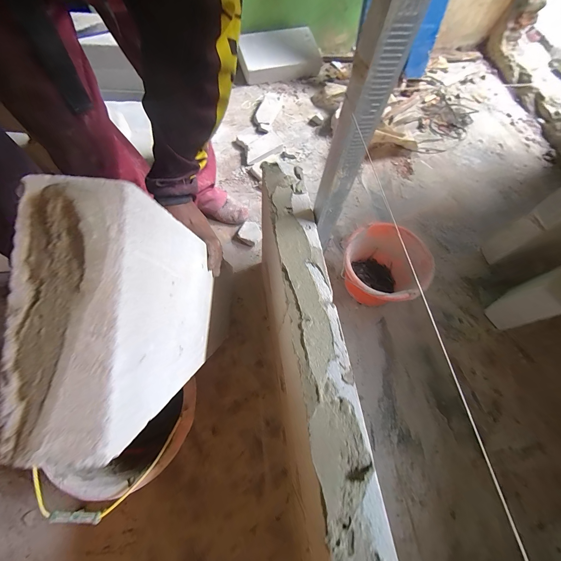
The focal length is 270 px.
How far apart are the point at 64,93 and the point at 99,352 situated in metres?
0.416

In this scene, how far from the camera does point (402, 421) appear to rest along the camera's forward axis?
0.727 metres

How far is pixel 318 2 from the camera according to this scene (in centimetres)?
124.9

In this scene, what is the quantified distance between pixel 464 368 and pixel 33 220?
0.993m

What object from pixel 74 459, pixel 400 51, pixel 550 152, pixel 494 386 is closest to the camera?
pixel 74 459

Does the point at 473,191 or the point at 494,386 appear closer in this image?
the point at 494,386

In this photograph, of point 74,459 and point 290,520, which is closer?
point 74,459

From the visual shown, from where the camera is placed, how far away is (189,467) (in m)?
0.651

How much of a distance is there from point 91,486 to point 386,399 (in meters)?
0.684

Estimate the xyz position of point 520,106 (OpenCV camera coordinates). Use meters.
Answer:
(1.235, -0.897, 1.382)

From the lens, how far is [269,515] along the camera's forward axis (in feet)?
2.028

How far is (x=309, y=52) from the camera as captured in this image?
1328 millimetres

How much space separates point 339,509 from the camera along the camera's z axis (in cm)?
30.1

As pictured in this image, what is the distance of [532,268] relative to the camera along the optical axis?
3.172ft

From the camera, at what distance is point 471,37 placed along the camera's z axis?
1.547 meters

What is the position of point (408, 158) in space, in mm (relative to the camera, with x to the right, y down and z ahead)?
(552, -523, 1155)

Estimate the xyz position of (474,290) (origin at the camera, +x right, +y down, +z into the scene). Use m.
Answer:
(0.654, 0.033, 0.904)

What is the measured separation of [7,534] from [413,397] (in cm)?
100.6

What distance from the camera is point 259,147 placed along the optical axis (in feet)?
3.578

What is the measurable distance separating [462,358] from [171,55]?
0.974 metres

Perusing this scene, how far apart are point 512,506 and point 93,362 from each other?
1.032 m

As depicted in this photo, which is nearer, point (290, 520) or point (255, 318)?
point (290, 520)

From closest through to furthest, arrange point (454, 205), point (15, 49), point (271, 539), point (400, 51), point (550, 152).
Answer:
point (400, 51) → point (15, 49) → point (271, 539) → point (454, 205) → point (550, 152)
